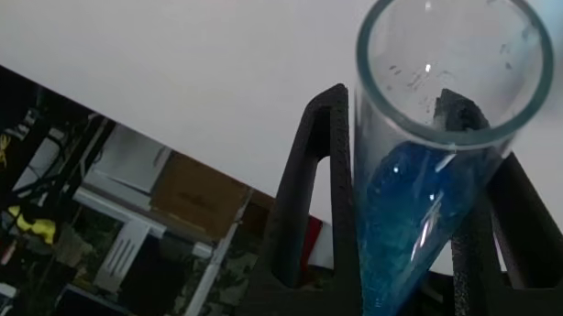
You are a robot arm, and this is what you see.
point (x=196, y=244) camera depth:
2971 millimetres
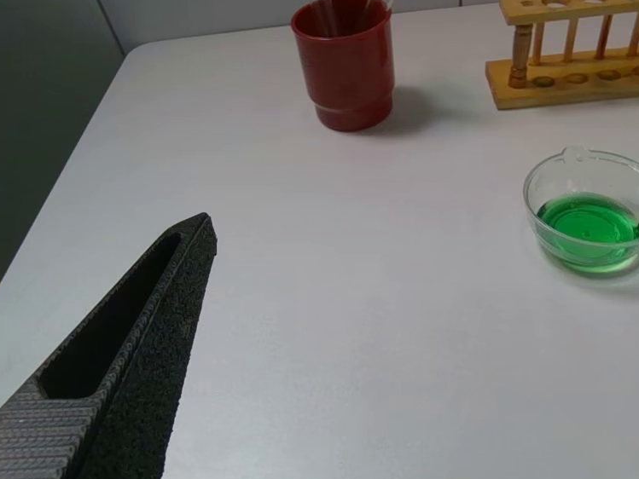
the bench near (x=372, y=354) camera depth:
328 millimetres
